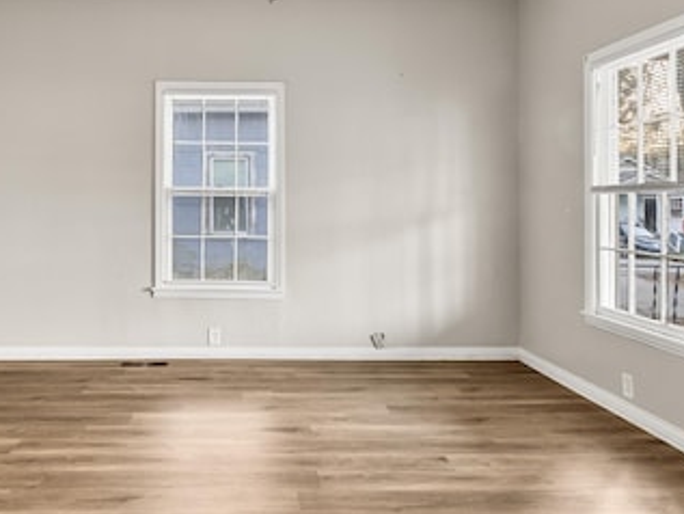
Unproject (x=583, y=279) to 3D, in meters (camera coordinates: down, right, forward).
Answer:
(0.12, 1.48, 4.23)

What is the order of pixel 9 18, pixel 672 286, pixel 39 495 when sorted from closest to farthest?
pixel 39 495
pixel 672 286
pixel 9 18

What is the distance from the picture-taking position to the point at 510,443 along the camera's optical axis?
3.41 m

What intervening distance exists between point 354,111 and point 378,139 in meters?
0.28

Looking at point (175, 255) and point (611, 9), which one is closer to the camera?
point (611, 9)

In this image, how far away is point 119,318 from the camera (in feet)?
15.5

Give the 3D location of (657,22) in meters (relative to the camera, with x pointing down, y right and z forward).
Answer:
(-1.21, 1.59, 3.41)

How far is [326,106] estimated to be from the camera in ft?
15.7

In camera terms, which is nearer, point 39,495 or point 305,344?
point 39,495

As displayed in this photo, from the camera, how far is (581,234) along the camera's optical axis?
4250 mm

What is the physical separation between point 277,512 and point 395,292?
2608 mm

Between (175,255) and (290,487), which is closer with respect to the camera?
(290,487)

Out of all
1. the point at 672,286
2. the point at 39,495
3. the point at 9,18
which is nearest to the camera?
the point at 39,495

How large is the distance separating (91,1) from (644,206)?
3.96 meters

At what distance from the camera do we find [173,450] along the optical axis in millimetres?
3105

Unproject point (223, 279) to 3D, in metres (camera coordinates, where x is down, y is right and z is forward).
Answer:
(0.16, -0.92, 4.85)

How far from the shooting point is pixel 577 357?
14.3 ft

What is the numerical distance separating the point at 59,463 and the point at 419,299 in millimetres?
2886

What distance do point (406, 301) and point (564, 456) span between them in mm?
1907

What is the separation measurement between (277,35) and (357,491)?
131 inches

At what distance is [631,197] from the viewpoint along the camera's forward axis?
3.81m

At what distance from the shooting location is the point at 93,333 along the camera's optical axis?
185 inches

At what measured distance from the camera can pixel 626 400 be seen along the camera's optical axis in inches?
151
